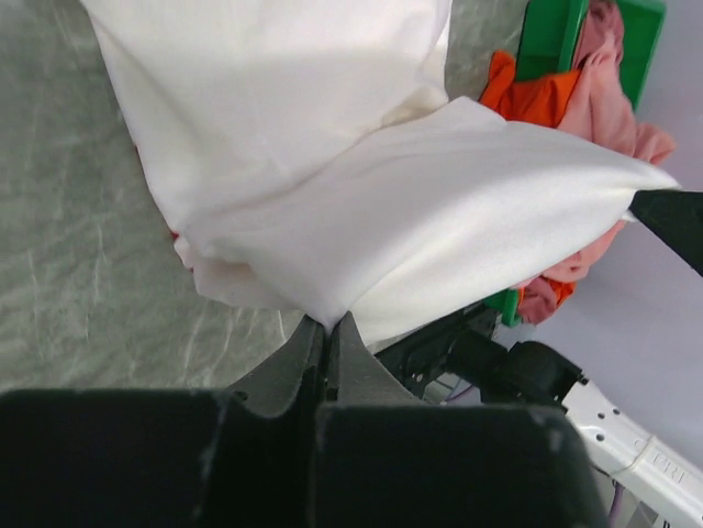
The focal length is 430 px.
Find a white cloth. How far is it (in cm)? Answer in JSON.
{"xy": [323, 213], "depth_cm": 19.2}
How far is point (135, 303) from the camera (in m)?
0.26
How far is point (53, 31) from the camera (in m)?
0.19
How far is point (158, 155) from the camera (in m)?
0.24
